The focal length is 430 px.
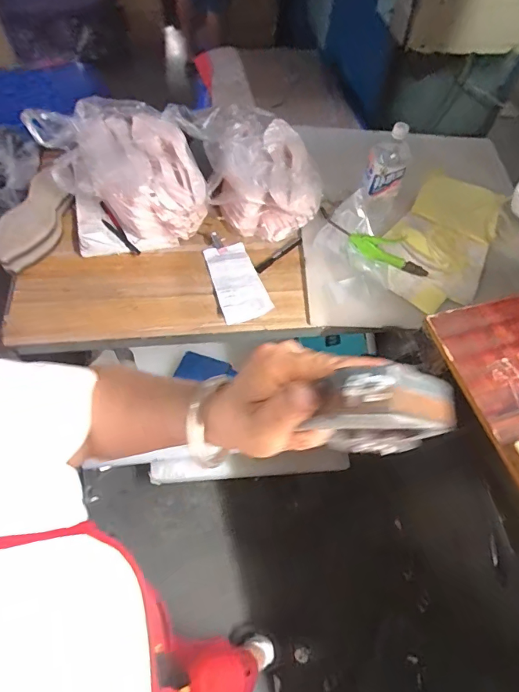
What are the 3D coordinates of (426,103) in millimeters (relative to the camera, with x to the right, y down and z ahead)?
(673, -976, 1736)

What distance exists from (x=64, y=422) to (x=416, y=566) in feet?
4.031

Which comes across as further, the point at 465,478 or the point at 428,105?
the point at 428,105

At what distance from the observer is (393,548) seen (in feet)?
4.136

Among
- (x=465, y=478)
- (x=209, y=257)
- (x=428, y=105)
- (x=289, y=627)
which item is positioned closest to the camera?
(x=209, y=257)

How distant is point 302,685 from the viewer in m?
1.096

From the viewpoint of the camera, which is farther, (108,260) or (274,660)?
(274,660)

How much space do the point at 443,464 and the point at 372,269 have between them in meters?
0.725

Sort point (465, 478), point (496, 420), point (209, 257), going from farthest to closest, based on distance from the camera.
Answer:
point (465, 478), point (209, 257), point (496, 420)

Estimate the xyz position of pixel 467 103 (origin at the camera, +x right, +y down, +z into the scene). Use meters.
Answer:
(0.839, -0.982, 1.746)

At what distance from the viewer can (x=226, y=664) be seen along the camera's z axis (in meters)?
0.724

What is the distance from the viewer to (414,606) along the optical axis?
3.940ft

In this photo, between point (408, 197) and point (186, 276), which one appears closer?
point (186, 276)

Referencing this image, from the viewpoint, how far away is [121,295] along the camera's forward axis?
857 mm

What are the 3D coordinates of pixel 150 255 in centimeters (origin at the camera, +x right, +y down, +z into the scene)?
(-23.2, -19.2, 91.7)

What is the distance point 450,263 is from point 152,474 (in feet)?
3.024

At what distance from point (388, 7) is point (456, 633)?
1914mm

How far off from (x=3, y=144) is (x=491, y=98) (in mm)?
1816

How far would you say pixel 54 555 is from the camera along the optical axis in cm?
29.0

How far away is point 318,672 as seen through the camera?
1.113 m

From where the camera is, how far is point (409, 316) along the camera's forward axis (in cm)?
90.6

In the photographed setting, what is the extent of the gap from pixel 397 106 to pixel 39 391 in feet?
6.165

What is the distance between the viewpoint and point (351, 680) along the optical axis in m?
1.112
